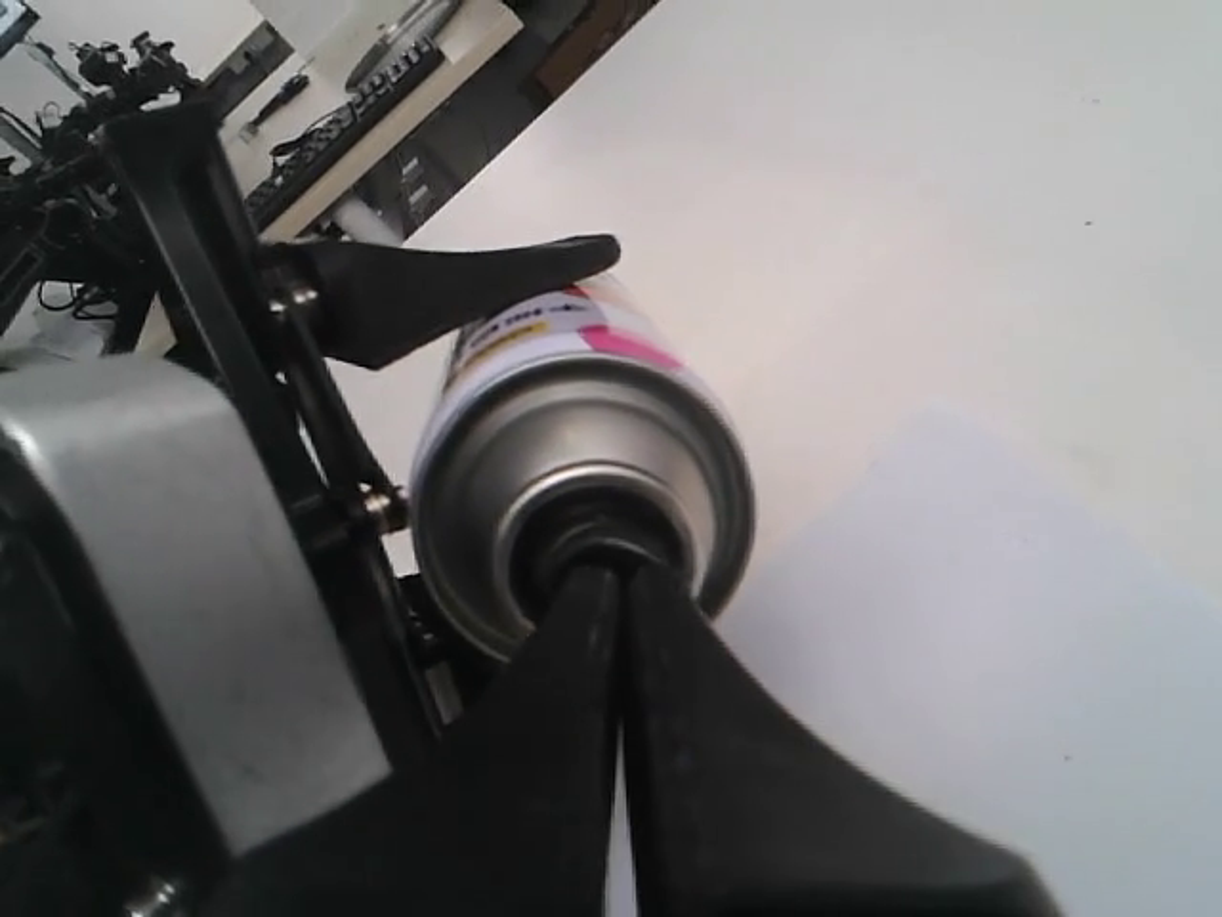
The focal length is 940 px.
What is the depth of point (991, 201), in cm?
39.2
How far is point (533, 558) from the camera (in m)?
0.14
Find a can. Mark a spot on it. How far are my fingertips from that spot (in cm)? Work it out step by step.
Where the fingertips would meet: at (621, 687), depth ≈ 12.0 cm
Can: at (575, 444), depth ≈ 14.5 cm
Forward = object depth - fingertip depth = 14.5 - 12.0 = 2.5 cm
Right of the fingertips ≈ -0.7 cm
Down from the fingertips ≈ -3.0 cm
Distance = √(forward² + right² + down²) = √(2.5² + (-0.7)² + (-3.0)²) = 4.0 cm
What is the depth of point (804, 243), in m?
0.46
